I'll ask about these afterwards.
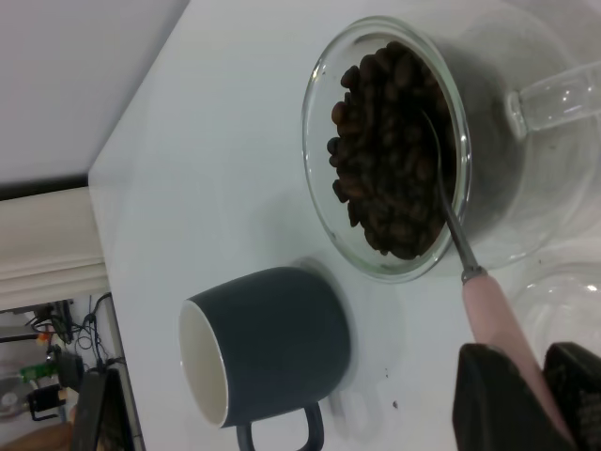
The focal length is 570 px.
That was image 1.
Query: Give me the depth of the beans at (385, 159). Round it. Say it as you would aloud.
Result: Twenty centimetres.
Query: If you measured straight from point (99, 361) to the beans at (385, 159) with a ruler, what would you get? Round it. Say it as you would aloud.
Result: One hundred thirty-seven centimetres.
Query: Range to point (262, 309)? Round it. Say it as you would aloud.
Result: Thirty-four centimetres.
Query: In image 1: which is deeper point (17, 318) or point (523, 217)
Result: Point (17, 318).
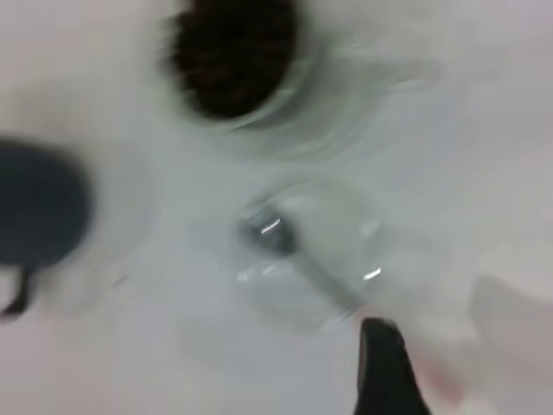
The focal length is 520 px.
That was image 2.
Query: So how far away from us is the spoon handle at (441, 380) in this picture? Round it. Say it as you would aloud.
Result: Twenty-six centimetres.
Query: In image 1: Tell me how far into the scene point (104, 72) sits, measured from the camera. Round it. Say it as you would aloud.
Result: Fifty-nine centimetres.
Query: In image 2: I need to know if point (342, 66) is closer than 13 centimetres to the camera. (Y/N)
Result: N.
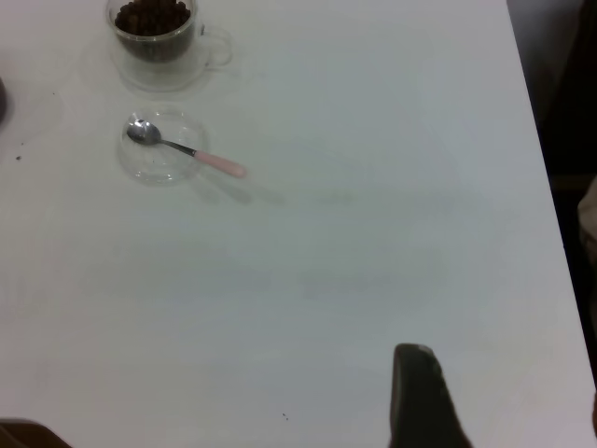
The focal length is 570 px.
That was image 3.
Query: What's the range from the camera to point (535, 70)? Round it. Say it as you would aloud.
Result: Eighty-nine centimetres.
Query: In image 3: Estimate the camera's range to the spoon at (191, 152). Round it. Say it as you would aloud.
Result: Fifty-five centimetres.
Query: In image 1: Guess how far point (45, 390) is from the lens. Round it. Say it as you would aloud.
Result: Two hundred twenty-one centimetres.
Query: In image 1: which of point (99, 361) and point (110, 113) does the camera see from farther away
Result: Point (99, 361).
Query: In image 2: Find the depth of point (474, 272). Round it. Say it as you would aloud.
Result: Twenty-five centimetres.
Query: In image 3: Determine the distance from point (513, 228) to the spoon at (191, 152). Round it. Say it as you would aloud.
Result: Thirty-one centimetres.
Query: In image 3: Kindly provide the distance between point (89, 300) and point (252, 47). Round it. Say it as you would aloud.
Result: Thirty-two centimetres.
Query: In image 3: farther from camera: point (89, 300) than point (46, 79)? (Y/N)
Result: N.
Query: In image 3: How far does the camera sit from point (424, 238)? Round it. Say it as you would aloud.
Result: Fifty-two centimetres.
